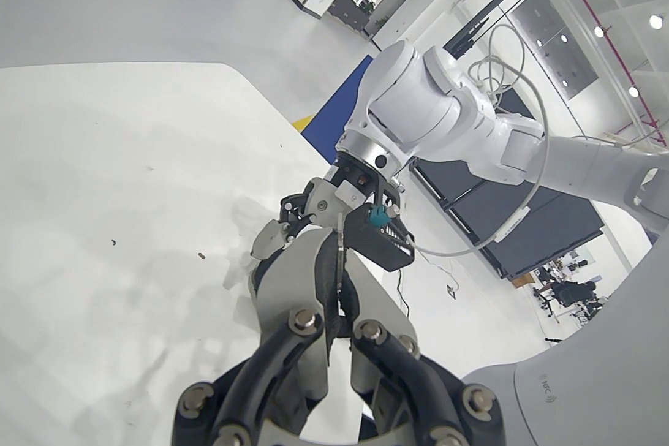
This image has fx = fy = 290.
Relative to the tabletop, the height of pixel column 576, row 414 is 217mm.
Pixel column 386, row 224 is 204mm above the tabletop.
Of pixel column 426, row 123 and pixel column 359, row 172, pixel column 359, row 172 is lower.
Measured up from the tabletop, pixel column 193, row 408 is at 213mm.
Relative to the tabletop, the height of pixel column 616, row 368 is 277mm.
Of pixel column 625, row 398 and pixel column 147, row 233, pixel column 147, row 233 is lower.
